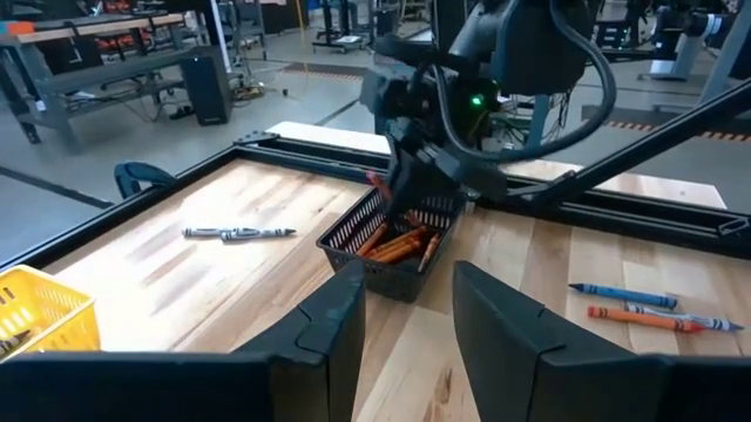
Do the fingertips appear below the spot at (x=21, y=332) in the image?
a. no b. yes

a

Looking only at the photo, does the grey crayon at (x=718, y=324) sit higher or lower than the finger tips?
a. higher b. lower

b

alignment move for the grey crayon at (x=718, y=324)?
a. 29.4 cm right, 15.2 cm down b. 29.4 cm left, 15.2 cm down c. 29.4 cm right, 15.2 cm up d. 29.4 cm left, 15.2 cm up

a

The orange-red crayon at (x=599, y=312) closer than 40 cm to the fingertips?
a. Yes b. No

a

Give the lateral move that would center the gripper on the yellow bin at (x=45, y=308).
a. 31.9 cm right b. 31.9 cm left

b

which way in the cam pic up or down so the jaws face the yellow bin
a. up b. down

b

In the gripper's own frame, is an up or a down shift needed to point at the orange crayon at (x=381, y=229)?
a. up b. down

b

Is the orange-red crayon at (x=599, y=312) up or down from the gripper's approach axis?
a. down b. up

a

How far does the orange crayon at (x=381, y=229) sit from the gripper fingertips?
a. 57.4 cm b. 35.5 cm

b

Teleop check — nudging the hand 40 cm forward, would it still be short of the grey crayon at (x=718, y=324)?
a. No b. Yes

a

